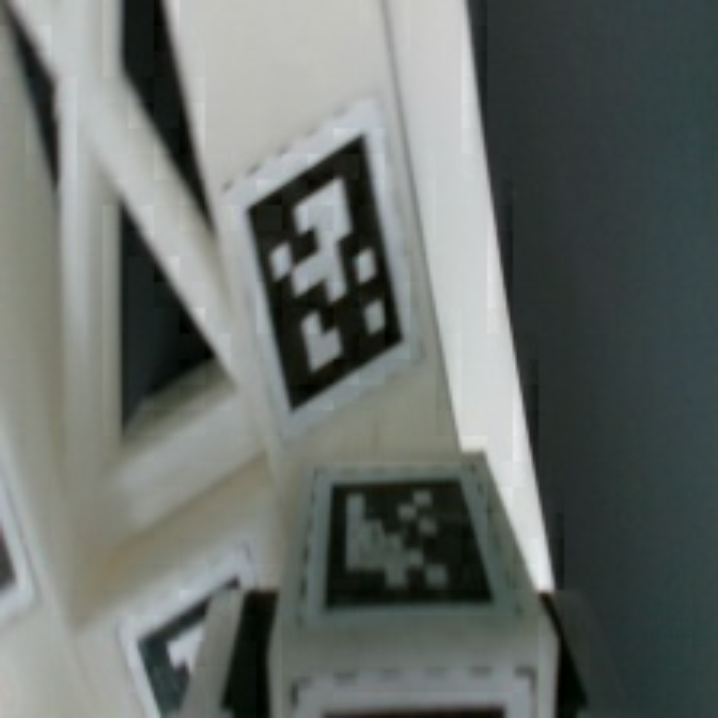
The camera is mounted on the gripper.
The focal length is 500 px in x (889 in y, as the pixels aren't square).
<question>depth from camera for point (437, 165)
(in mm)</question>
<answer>Roughly 146 millimeters.</answer>
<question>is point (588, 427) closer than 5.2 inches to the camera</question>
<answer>No.</answer>
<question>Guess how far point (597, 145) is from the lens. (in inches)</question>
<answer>Roughly 6.8 inches.</answer>
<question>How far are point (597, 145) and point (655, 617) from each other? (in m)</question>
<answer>Roughly 0.111 meters.</answer>
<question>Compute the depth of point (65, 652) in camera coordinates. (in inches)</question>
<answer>Roughly 3.4 inches.</answer>
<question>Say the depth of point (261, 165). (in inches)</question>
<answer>Roughly 3.0 inches.</answer>
